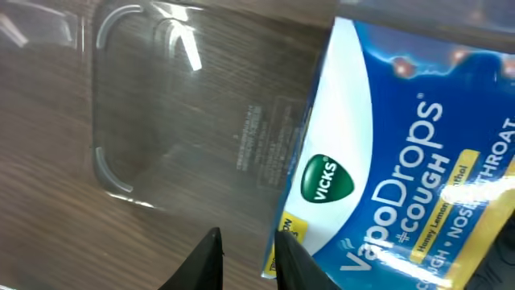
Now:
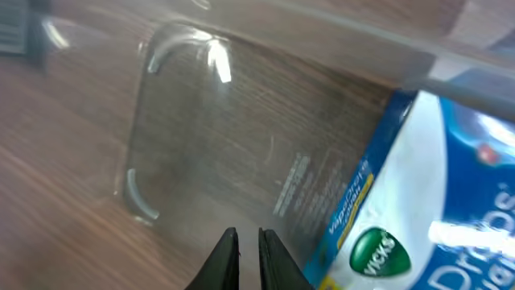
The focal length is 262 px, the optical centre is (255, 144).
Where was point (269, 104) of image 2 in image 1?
[216, 62]
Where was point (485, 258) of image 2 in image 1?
[416, 166]
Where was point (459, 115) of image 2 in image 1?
[373, 35]
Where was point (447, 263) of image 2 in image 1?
[385, 177]
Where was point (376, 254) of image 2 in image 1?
[322, 180]
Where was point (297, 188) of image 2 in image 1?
[254, 140]
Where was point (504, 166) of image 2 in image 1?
[419, 77]
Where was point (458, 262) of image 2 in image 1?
[394, 174]
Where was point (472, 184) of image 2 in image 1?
[395, 99]
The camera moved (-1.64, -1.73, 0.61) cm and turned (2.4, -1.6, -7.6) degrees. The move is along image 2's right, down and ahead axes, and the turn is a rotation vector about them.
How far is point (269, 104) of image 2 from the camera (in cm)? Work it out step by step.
Same point in image 1: (216, 62)
Lens distortion: small
Without the rotation = (216, 62) rotated by (-2.4, 1.6, 7.6) degrees = (234, 70)
Parallax in x = 234 - 269 = -35 px
Pixels from centre = 234 - 255 = -21 px
Depth = (focal length · move right - pixels from centre · move ahead) / parallax = (262 · (-1.64) - (-21) · 0.61) / (-35) = (-429.68 - (-12.81)) / (-35) = -416.87 / (-35) = 11.9 cm
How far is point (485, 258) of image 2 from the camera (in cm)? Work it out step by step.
Same point in image 1: (416, 166)
Lens distortion: small
Without the rotation = (416, 166) rotated by (-2.4, 1.6, 7.6) degrees = (422, 200)
Parallax in x = 422 - 485 = -63 px
Pixels from centre = 422 - 255 = 167 px
Depth = (focal length · move right - pixels from centre · move ahead) / parallax = (262 · (-1.64) - 167 · 0.61) / (-63) = (-429.68 - 101.87) / (-63) = -531.55 / (-63) = 8.4 cm
